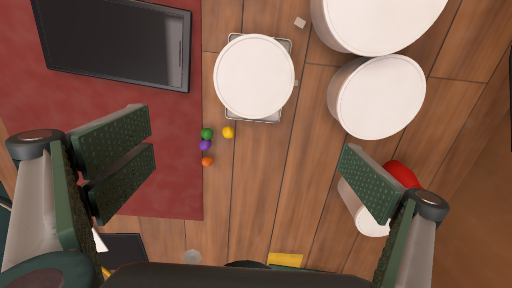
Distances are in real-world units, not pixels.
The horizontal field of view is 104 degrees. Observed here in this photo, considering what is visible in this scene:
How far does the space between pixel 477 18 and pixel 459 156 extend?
0.327 meters

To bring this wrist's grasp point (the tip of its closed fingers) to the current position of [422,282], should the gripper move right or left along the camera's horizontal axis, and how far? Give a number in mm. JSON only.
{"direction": "right", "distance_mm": 67}

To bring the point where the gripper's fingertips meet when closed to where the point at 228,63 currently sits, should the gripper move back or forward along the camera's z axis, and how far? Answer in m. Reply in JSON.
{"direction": "forward", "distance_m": 0.166}

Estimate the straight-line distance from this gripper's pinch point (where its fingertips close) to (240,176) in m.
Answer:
0.392

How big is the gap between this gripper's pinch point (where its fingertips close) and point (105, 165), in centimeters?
10.1

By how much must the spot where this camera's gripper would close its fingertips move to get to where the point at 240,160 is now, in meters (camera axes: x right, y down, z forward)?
(-0.035, 0.041, 0.360)

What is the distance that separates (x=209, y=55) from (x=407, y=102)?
0.408m

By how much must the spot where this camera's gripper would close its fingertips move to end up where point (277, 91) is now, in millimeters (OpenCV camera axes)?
(46, -99, 192)

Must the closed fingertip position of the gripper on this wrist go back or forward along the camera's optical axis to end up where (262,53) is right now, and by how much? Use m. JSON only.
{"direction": "forward", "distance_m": 0.163}

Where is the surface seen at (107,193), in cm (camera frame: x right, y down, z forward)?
(-9.1, 3.0, 12.3)

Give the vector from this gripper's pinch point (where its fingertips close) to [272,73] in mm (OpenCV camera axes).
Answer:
(36, -128, 178)

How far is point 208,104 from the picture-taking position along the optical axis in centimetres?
47.2

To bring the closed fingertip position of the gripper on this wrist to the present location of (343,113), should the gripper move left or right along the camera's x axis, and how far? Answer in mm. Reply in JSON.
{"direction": "right", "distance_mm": 180}

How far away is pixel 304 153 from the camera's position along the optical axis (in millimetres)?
527

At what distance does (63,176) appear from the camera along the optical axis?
7.1 centimetres

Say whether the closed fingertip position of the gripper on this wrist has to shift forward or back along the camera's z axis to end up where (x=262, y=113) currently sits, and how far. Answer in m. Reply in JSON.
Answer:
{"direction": "forward", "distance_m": 0.208}

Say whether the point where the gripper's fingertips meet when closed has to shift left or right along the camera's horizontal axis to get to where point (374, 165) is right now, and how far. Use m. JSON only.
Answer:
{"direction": "right", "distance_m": 0.089}

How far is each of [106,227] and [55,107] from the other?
0.389 metres

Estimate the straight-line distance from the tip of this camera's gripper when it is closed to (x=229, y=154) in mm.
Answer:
358

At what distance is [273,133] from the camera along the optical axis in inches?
19.79
